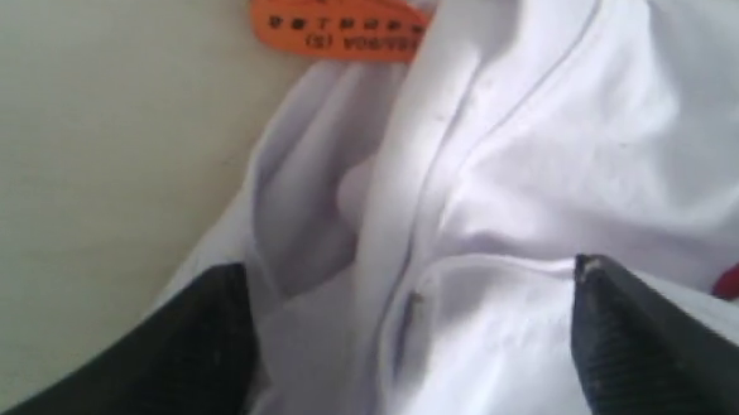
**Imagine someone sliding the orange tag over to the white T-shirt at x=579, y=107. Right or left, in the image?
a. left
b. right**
b. right

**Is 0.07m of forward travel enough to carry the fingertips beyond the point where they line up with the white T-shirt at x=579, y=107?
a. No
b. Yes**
b. Yes

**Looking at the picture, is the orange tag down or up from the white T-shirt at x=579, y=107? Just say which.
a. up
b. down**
a. up

